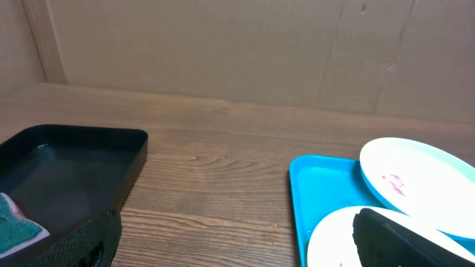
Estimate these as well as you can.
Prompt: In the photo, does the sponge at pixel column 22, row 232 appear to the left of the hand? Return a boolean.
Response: true

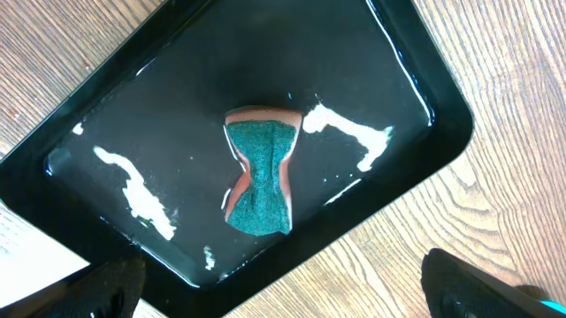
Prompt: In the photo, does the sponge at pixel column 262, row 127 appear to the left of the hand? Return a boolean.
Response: true

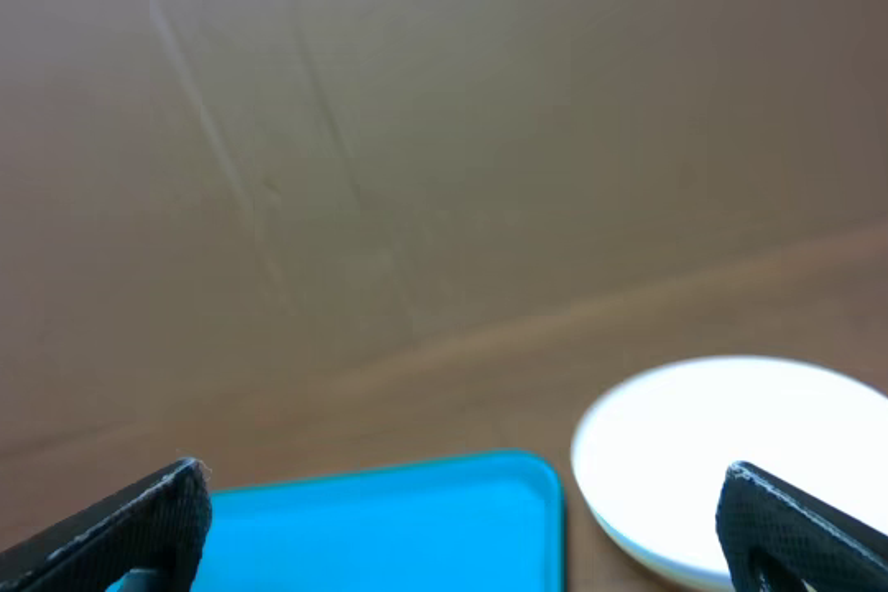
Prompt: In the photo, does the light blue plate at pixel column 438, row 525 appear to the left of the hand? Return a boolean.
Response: true

